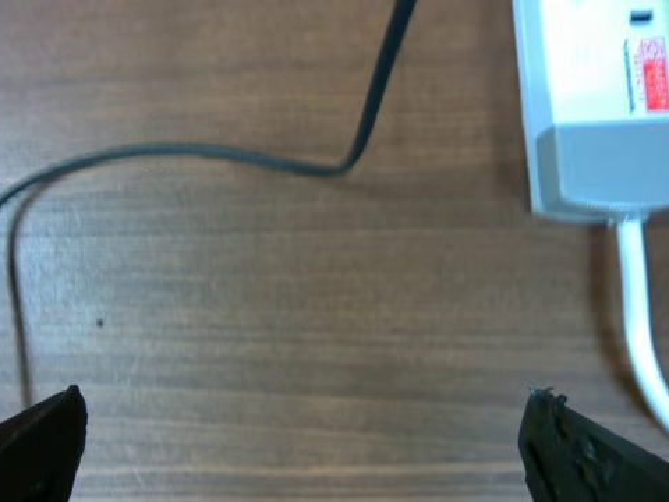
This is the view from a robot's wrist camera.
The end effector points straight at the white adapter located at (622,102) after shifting eleven centimetres to the right and five centimetres up.
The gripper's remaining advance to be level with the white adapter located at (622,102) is ten centimetres.
